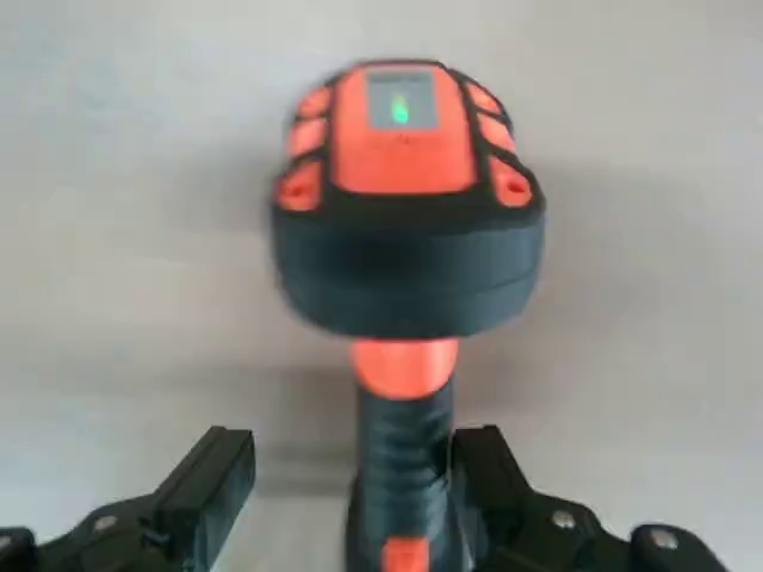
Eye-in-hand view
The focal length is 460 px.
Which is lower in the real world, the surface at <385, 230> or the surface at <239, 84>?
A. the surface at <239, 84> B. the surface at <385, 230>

A

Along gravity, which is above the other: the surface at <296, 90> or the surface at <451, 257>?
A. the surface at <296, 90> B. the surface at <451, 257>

B

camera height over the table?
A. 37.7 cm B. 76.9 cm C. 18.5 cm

C

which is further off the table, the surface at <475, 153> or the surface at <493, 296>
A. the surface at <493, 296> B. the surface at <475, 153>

A

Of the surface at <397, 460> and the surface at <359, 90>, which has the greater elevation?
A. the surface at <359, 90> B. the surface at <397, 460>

B

